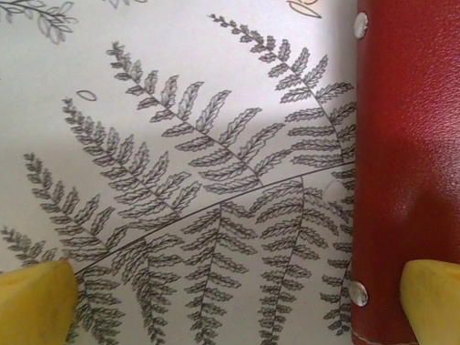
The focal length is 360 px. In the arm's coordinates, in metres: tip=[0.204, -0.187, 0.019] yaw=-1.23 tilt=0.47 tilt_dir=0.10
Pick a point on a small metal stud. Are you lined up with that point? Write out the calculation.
Small metal stud: pixel (357, 292)
Spot straight below the gripper: (247, 265)
Error right in the picture ≈ 0.029 m
Error up in the picture ≈ -0.006 m
Picture right, in the arm's axes = (cos(yaw), sin(yaw)) = (cos(-1.23), sin(-1.23)) = (0.334, -0.942)
Picture up, in the arm's axes = (-sin(yaw), cos(yaw)) = (0.942, 0.334)
Move = error right × picture right + error up × picture up = 0.029 × (0.334, -0.942) + (-0.006) × (0.942, 0.334) = (0.004, -0.029) m
Goal = tip + move = (0.204, -0.187) + (0.004, -0.029) = (0.208, -0.216) m
Distance to move = √(0.004² + (-0.029)²) = 0.029 m
Lined up (within 0.02 m)? 0.029 ≥ 0.02, so no
